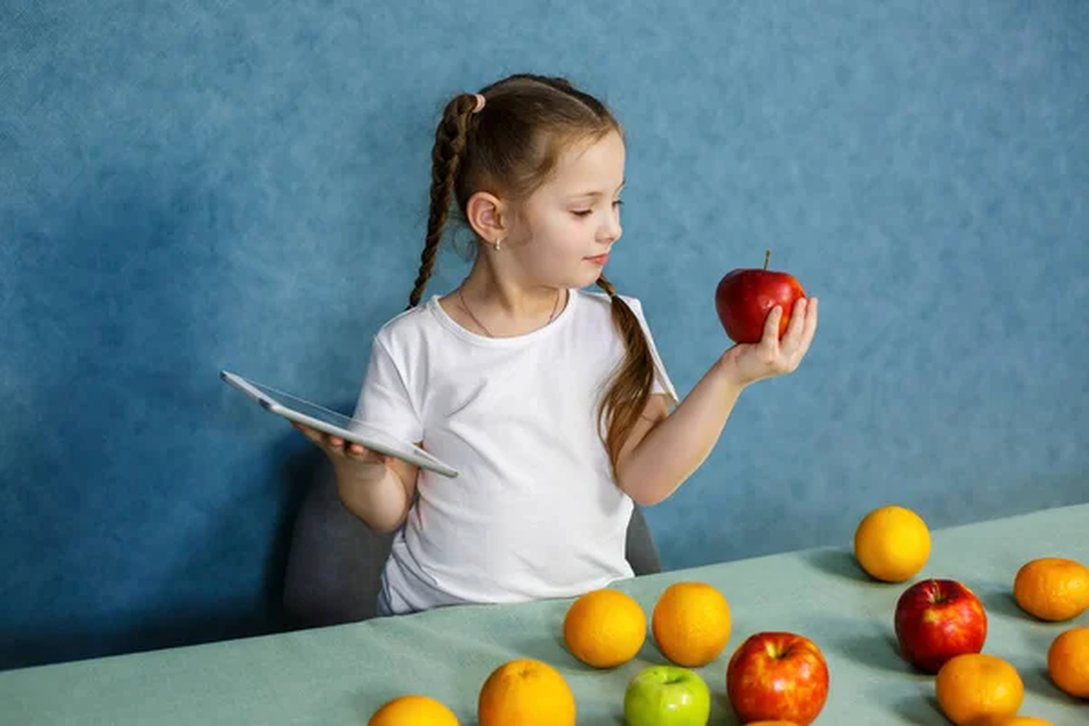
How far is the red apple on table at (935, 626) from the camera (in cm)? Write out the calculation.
Endpoints: (933, 578), (933, 674)
True size ≈ 9.1 cm
Size in the image = 674 − 578 = 96 px
Focal length ≈ 1110 px
Distance = focal length × true size / size in the image = 1110 × 9.1 / 96 = 105.2 cm
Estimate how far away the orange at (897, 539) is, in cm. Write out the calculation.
Endpoints: (853, 544), (931, 544)
True size ≈ 8.7 cm
Size in the image = 931 − 853 = 78 px
Distance = focal length × true size / size in the image = 1110 × 8.7 / 78 = 123.8 cm
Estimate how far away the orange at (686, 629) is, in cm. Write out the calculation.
Endpoints: (691, 581), (691, 667)
True size ≈ 8.2 cm
Size in the image = 667 − 581 = 86 px
Distance = focal length × true size / size in the image = 1110 × 8.2 / 86 = 105.8 cm
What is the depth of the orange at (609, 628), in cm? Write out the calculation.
Endpoints: (562, 628), (647, 628)
True size ≈ 8.0 cm
Size in the image = 647 − 562 = 85 px
Distance = focal length × true size / size in the image = 1110 × 8.0 / 85 = 104.5 cm
